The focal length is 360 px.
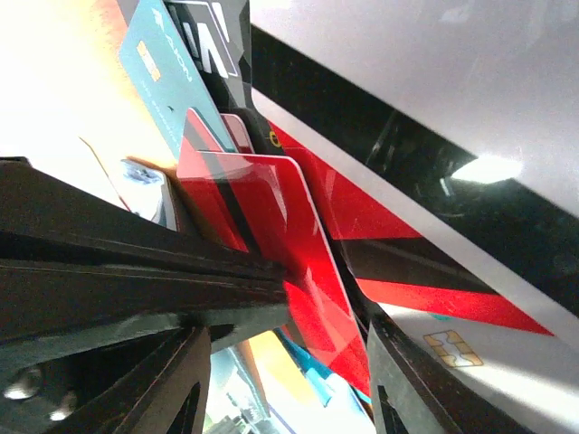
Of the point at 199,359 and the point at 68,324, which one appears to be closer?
the point at 68,324

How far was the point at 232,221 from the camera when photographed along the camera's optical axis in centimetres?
12.5

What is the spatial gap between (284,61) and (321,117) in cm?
1.2

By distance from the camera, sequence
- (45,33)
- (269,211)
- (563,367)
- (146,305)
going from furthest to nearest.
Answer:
(45,33)
(269,211)
(146,305)
(563,367)

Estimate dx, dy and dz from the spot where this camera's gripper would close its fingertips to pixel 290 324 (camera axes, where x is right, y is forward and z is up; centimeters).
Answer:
(0.1, 3.8, -0.7)

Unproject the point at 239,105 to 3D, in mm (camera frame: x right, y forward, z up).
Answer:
(-11, 85, 26)

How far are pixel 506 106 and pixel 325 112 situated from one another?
0.03 metres

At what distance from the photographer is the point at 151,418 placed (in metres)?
0.06

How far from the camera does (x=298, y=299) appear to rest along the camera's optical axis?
115 mm

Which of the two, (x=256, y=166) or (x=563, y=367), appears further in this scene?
(x=256, y=166)

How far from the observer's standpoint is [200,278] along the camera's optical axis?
8.8cm

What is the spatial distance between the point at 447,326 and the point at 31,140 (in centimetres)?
68.1

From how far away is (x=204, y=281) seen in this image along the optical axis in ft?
0.29

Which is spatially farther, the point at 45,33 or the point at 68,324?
the point at 45,33

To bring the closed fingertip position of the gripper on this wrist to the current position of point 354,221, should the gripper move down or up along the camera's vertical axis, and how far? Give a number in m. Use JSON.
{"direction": "up", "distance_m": 0.032}

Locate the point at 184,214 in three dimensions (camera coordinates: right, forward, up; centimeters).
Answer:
(-5.3, 18.2, 0.0)

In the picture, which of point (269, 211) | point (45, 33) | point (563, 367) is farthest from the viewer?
point (45, 33)

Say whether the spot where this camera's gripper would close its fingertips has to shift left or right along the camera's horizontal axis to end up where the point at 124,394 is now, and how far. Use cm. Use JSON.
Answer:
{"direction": "left", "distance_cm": 2.8}

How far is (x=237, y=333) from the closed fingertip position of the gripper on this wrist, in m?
0.01

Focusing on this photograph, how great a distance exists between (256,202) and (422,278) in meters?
0.05

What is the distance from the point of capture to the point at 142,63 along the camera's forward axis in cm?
11.0

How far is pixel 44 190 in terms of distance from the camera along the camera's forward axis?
0.08 meters

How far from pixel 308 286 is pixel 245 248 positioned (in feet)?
0.12

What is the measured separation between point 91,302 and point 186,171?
2.72 inches

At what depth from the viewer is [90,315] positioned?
0.07 m

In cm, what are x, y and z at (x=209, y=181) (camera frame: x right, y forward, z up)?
(-2.6, 12.0, 1.1)

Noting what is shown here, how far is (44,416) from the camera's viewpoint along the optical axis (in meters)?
0.09
